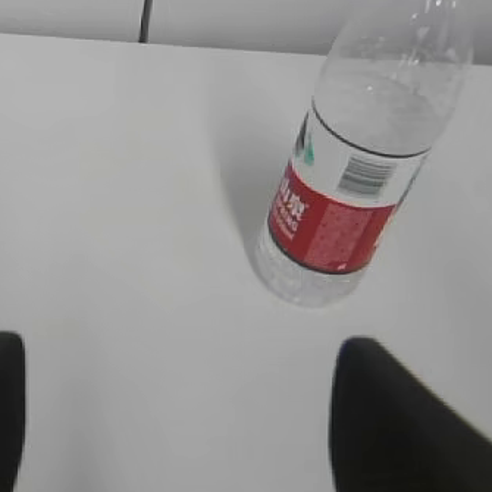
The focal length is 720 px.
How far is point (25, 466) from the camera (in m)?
0.316
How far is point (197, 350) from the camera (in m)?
0.376
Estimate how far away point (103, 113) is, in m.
0.516
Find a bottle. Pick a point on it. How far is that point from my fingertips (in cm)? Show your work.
Where the fingertips would meet: pixel (187, 367), depth ≈ 12.0 cm
Bottle: pixel (386, 90), depth ≈ 31.7 cm
Forward = object depth − fingertip depth = 31.7 − 12.0 = 19.7 cm
Right of the fingertips ≈ 9.1 cm
Down from the fingertips ≈ -7.0 cm
Total distance = √(forward² + right² + down²) = √(19.7² + 9.1² + (-7.0)²) = 22.8 cm
